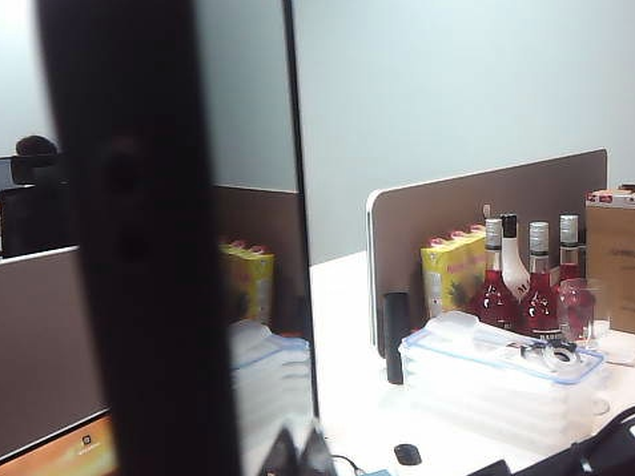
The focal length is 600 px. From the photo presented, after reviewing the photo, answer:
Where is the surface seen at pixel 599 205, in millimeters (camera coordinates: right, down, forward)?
(591, -68, 1250)

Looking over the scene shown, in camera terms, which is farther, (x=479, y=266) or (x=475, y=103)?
(x=475, y=103)

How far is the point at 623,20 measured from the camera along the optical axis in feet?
6.575

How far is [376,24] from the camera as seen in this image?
9.137 ft

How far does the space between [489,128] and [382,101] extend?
1.918ft

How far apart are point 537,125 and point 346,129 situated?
1.012 meters

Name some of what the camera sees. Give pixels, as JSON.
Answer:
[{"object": "black phone", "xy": [153, 210]}]

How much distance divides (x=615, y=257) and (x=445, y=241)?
38.0 centimetres

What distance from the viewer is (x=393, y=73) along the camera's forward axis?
2758 mm

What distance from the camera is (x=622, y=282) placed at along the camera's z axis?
1.248 metres

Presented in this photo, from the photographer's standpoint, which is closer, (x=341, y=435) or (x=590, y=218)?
(x=341, y=435)

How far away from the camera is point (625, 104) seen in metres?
2.053

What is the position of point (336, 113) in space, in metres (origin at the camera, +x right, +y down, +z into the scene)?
(0.095, -0.636, 3.052)

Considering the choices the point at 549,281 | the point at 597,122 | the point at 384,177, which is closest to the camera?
the point at 549,281

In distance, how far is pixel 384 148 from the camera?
2872 millimetres

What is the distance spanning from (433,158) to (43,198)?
2.068 meters

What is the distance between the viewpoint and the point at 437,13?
2536mm

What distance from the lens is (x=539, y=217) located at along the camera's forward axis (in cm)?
154.1
